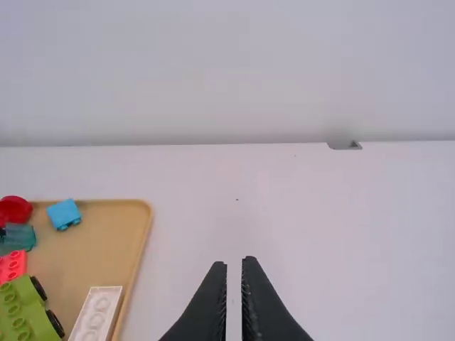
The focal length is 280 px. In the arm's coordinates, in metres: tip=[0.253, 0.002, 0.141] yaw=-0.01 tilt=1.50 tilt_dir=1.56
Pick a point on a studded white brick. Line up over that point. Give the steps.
Studded white brick: at (97, 312)
Going straight down, the gripper lands: below the image
Gap right in the image: about -0.128 m
Gap up in the image: about 0.090 m
Image right, in the arm's axes = (cos(yaw), sin(yaw)) = (cos(-0.01), sin(-0.01)) = (1.000, -0.010)
Image up, in the arm's axes = (-sin(yaw), cos(yaw)) = (0.010, 1.000)
Move = gap right * image right + gap up * image up = -0.128 * (1.000, -0.010) + 0.090 * (0.010, 1.000) = (-0.127, 0.091) m
Target = tip + move = (0.253, 0.002) + (-0.127, 0.091) = (0.126, 0.093) m
Length of the move = sqrt((-0.127)^2 + 0.091^2) = 0.156 m
Lined up already (within 0.02 m)? 0.156 >= 0.02, so no
